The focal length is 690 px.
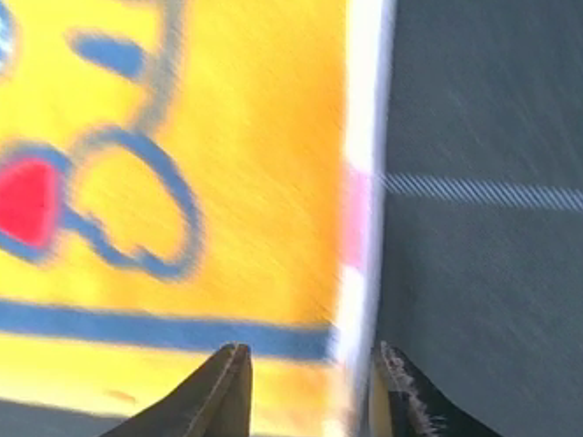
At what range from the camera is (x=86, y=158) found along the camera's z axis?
215mm

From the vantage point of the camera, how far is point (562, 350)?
0.19 metres

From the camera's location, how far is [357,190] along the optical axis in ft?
0.63

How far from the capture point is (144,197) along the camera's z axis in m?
0.21

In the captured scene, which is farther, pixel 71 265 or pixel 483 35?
pixel 71 265

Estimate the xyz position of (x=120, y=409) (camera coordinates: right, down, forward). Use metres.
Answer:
(-0.055, 0.062, 0.220)

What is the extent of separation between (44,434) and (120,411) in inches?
1.28

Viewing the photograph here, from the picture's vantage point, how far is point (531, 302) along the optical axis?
0.19m

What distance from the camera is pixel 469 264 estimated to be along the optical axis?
193 mm

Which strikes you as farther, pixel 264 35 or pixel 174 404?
pixel 264 35

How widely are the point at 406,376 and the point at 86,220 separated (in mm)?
130

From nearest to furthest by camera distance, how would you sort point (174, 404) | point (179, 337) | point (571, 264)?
point (174, 404) → point (571, 264) → point (179, 337)

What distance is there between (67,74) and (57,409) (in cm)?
10.9

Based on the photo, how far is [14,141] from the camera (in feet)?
0.72

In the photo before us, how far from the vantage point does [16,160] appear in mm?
219

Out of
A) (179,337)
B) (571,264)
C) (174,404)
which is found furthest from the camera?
(179,337)

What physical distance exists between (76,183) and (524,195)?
5.24 inches

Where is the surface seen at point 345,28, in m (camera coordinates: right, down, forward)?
(0.015, -0.051, 0.192)

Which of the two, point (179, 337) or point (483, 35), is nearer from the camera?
point (483, 35)

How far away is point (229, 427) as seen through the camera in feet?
0.36

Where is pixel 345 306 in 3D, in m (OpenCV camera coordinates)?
(0.016, 0.025, 0.196)

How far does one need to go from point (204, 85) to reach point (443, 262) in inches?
3.36
